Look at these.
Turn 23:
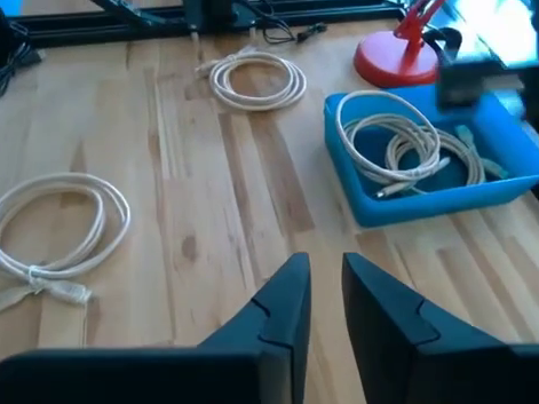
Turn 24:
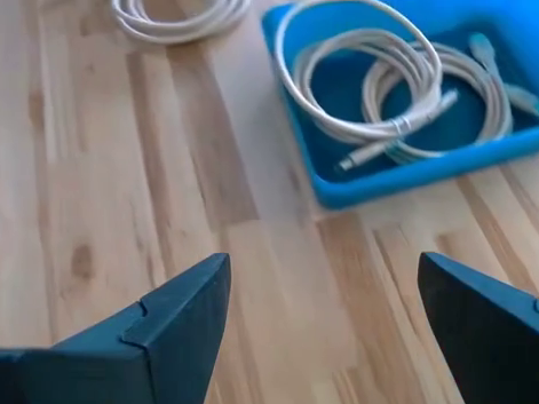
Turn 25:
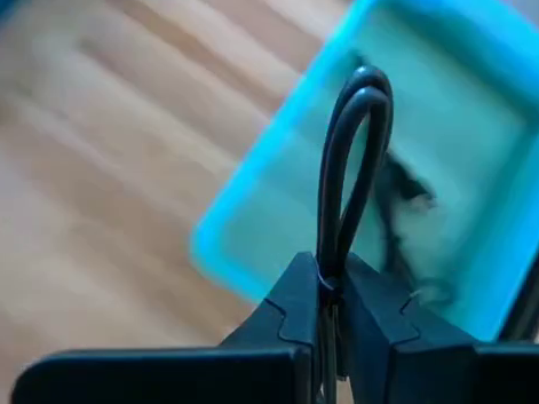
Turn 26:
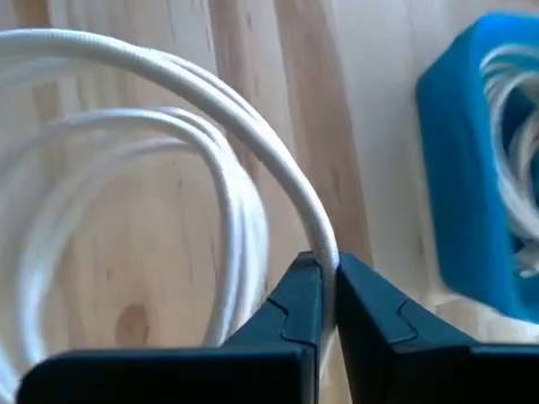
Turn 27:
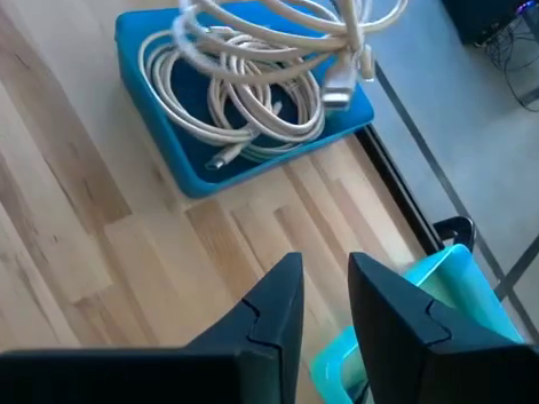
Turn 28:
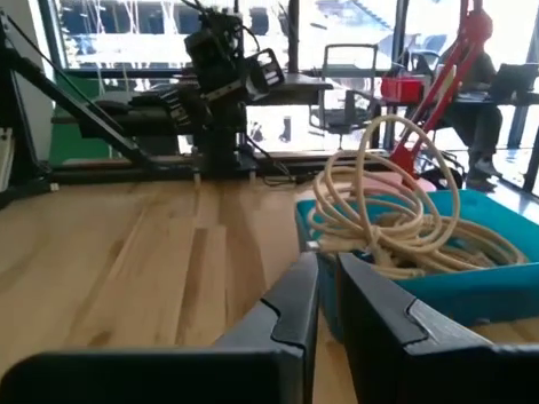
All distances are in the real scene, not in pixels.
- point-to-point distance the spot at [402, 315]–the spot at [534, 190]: 3663 mm
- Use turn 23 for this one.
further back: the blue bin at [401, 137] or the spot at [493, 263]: The blue bin at [401, 137]
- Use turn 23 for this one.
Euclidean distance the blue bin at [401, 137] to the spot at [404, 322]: 504 mm
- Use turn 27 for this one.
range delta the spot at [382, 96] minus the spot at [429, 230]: 1380 mm
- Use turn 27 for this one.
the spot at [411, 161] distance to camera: 1827 mm
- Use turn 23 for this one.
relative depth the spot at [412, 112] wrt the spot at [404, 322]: 464 mm
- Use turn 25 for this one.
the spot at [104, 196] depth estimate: 270 mm
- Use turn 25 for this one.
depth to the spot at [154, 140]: 277 mm
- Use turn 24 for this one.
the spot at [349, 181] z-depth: 331 mm
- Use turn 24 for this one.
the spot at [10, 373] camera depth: 36 mm
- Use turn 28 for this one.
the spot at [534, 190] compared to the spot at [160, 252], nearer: The spot at [160, 252]
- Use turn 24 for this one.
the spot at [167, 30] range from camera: 409 mm
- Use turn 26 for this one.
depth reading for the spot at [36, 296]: 197 mm
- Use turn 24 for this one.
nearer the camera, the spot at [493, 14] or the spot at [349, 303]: The spot at [349, 303]
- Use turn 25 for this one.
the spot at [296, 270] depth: 90 mm
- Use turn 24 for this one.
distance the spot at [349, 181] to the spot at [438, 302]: 245 mm
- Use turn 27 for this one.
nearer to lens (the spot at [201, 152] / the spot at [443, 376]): The spot at [443, 376]
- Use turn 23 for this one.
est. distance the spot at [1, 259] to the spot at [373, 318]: 448 mm
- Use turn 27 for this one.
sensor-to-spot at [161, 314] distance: 349 mm
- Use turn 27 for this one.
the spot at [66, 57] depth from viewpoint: 387 mm
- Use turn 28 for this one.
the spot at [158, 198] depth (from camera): 659 mm
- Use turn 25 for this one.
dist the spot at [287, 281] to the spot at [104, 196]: 222 mm
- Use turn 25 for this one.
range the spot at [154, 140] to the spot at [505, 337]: 296 mm
